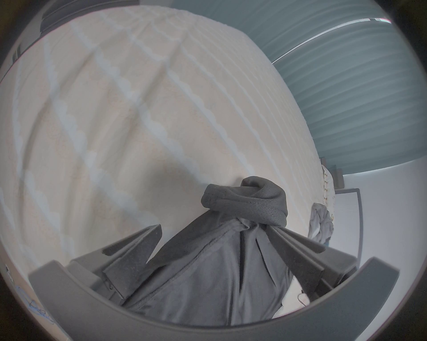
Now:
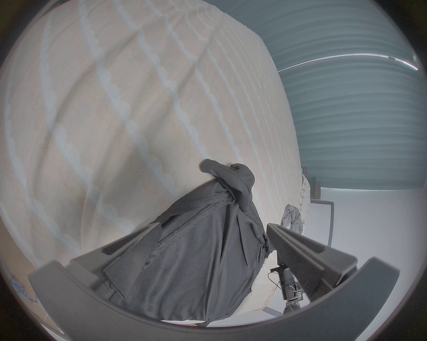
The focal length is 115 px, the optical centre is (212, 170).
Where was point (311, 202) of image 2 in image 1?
[336, 193]
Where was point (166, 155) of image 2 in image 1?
[141, 187]
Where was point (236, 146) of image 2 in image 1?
[242, 153]
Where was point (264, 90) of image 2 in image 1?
[262, 81]
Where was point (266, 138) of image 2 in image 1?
[277, 135]
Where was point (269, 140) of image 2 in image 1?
[281, 136]
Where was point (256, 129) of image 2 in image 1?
[262, 126]
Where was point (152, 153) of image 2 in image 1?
[121, 188]
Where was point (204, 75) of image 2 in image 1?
[182, 75]
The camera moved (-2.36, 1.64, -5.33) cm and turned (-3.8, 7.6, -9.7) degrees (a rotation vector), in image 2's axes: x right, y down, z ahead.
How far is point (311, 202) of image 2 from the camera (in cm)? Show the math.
Match in image 1: (336, 193)
Lens distortion: too large to triangulate
Depth ≈ 126.3 cm
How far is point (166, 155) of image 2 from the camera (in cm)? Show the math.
Match in image 1: (141, 187)
Lens distortion: too large to triangulate
Depth ≈ 14.4 cm
